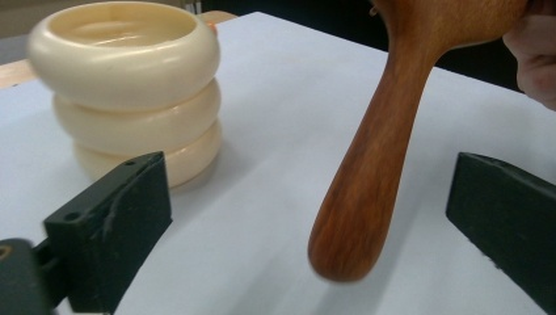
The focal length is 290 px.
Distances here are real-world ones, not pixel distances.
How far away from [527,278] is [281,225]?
0.448 ft

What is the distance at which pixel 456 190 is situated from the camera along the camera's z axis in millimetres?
91

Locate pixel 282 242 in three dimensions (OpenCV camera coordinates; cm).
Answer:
(0.3, 5.4, 18.3)

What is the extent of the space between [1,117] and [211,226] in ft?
0.696

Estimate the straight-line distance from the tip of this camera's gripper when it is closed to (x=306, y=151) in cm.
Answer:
14.2

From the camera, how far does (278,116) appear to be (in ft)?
0.946

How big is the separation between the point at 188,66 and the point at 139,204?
0.327ft

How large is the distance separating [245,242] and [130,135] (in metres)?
0.093

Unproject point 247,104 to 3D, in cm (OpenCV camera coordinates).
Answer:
(-3.2, -5.6, 29.9)

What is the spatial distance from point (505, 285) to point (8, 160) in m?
0.349

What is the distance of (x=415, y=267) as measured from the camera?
18.0 centimetres

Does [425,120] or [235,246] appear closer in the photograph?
[235,246]

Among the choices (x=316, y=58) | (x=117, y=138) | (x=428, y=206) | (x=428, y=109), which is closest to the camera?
(x=117, y=138)

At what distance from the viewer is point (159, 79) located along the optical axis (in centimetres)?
14.3

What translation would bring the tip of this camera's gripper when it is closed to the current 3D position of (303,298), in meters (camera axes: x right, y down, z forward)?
(0.004, 0.077, 0.047)

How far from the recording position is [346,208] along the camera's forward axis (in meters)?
0.101

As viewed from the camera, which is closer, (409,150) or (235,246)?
(235,246)

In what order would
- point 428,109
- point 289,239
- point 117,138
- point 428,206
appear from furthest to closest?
point 428,109, point 428,206, point 289,239, point 117,138

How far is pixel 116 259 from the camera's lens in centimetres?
6.6

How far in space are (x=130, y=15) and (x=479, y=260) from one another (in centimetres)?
28.8

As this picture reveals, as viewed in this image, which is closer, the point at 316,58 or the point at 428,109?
the point at 428,109

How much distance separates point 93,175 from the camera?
0.188m

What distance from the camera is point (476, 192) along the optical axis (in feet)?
0.275

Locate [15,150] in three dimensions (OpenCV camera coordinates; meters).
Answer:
(-0.199, -0.006, 0.214)

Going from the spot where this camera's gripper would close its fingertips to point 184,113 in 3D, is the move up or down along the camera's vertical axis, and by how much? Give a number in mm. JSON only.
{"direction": "up", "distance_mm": 28}

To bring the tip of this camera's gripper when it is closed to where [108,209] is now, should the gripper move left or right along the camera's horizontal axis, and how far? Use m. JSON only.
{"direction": "left", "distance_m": 0.048}

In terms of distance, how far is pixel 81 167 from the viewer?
209 millimetres
